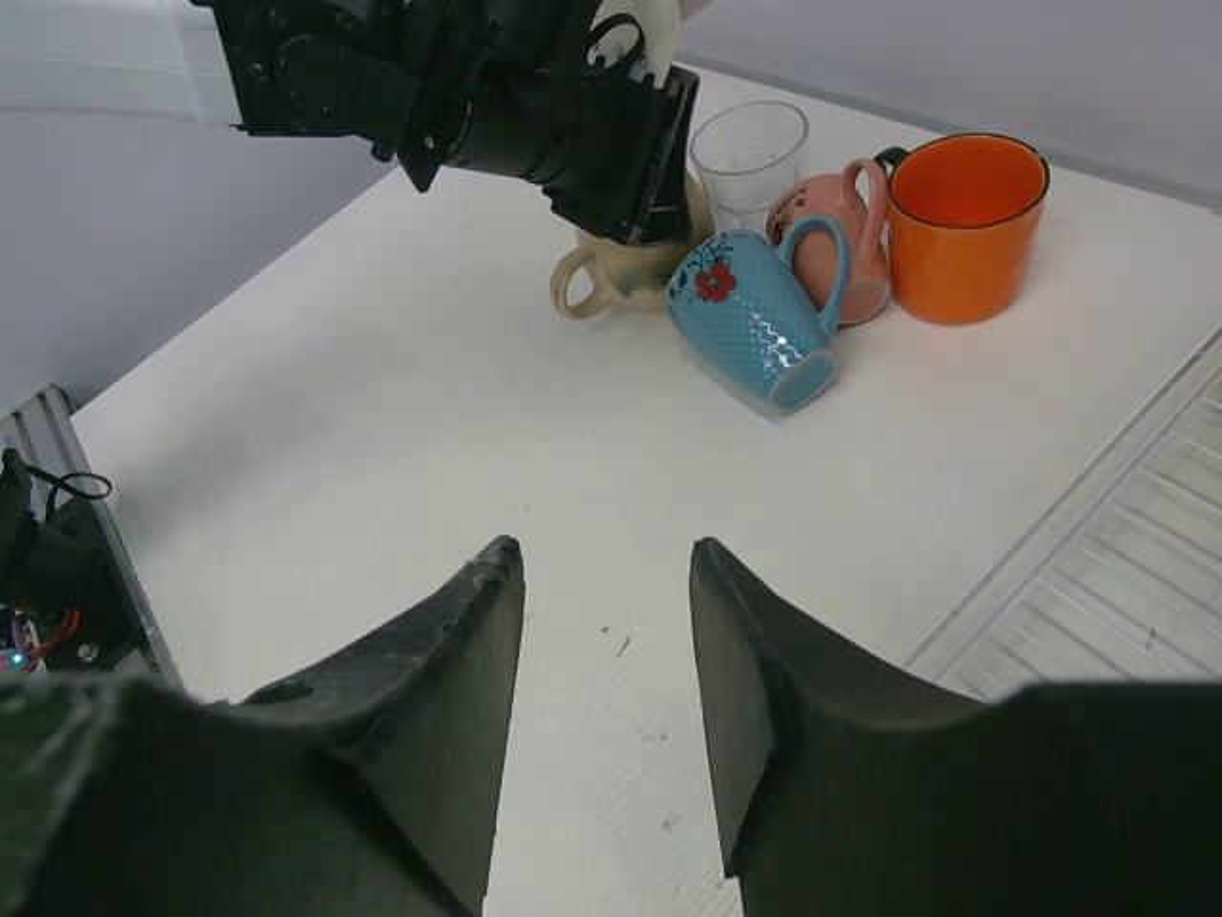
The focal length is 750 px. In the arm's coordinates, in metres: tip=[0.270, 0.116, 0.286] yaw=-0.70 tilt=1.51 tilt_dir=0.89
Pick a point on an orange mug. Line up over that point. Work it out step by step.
Orange mug: pixel (969, 191)
Where the gripper would land: (770, 811)
Offset right in the picture ≈ 0.177 m
Offset up in the picture ≈ 0.350 m
Picture right, in the arm's axes = (cos(yaw), sin(yaw)) = (cos(-0.70), sin(-0.70)) = (0.765, -0.644)
Picture up, in the arm's axes = (-sin(yaw), cos(yaw)) = (0.644, 0.765)
Move = offset right * picture right + offset up * picture up = 0.177 * (0.765, -0.644) + 0.350 * (0.644, 0.765) = (0.361, 0.154) m
Goal = tip + move = (0.270, 0.116) + (0.361, 0.154) = (0.631, 0.270) m
Length of the move = sqrt(0.361^2 + 0.154^2) = 0.392 m
Lined up already (within 0.02 m)? 0.392 >= 0.02, so no
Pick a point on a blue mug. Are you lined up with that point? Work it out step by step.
Blue mug: pixel (739, 306)
Where the gripper would land: (770, 811)
Offset right in the picture ≈ 0.022 m (as if seen from straight overhead; perspective puts the point's pixel left of the landing spot)
Offset up in the picture ≈ 0.270 m
Picture right, in the arm's axes = (cos(yaw), sin(yaw)) = (cos(-0.70), sin(-0.70)) = (0.765, -0.644)
Picture up, in the arm's axes = (-sin(yaw), cos(yaw)) = (0.644, 0.765)
Move = offset right * picture right + offset up * picture up = 0.022 * (0.765, -0.644) + 0.270 * (0.644, 0.765) = (0.191, 0.192) m
Goal = tip + move = (0.270, 0.116) + (0.191, 0.192) = (0.461, 0.308) m
Length of the move = sqrt(0.191^2 + 0.192^2) = 0.271 m
Lined up (within 0.02 m)? 0.271 >= 0.02, so no
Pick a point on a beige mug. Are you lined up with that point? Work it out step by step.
Beige mug: pixel (631, 277)
Where the gripper would land: (770, 811)
Offset right in the picture ≈ -0.051 m
Offset up in the picture ≈ 0.340 m
Picture right, in the arm's axes = (cos(yaw), sin(yaw)) = (cos(-0.70), sin(-0.70)) = (0.765, -0.644)
Picture up, in the arm's axes = (-sin(yaw), cos(yaw)) = (0.644, 0.765)
Move = offset right * picture right + offset up * picture up = -0.051 * (0.765, -0.644) + 0.340 * (0.644, 0.765) = (0.180, 0.293) m
Goal = tip + move = (0.270, 0.116) + (0.180, 0.293) = (0.450, 0.409) m
Length of the move = sqrt(0.180^2 + 0.293^2) = 0.344 m
Lined up (within 0.02 m)? 0.344 >= 0.02, so no
